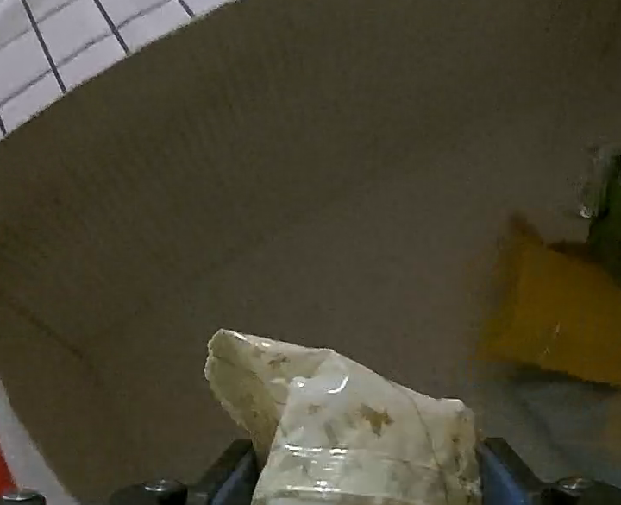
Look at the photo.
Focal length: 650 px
The surface at <133, 56> has a depth from the camera of 16 cm.
The surface at <133, 56> lies at a distance from the surface at <436, 225> of about 13 cm.
The surface at <390, 412> has a depth from the camera of 13 cm.
